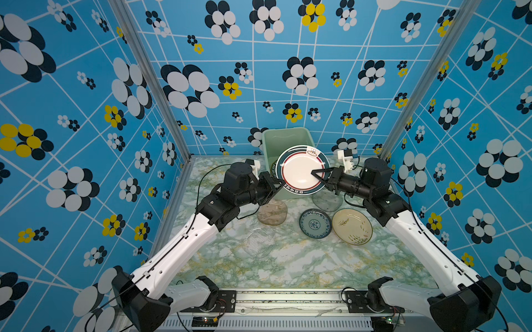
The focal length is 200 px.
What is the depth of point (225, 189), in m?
0.517
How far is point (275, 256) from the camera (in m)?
0.864
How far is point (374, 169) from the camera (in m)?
0.531
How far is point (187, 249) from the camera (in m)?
0.436
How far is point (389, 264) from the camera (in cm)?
84.1
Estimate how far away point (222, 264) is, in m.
0.841
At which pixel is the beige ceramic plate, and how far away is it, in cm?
(351, 225), 94.1 cm
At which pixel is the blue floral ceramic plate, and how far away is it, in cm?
(315, 223), 95.3 cm
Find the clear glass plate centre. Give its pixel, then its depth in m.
(259, 242), 0.900 m
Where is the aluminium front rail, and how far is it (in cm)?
(314, 306), 75.0 cm
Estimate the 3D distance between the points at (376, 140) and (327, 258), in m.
0.723
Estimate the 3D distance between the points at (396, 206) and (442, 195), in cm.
49.0
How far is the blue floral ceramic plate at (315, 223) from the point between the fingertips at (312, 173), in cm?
35.4
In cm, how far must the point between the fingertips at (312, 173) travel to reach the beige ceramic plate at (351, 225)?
41.5
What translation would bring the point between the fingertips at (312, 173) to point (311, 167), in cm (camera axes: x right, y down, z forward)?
-0.1, -1.9, 0.8
